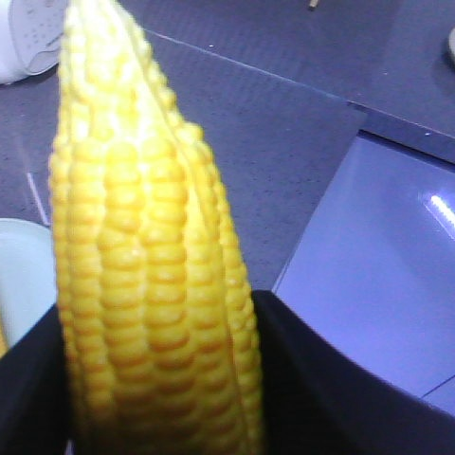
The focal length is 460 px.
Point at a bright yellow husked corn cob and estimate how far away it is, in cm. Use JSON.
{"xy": [156, 310], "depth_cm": 8.3}
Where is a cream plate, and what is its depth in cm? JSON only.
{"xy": [13, 248], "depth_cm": 48.8}
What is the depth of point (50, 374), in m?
0.085
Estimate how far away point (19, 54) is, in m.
0.605
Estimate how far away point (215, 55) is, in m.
0.758
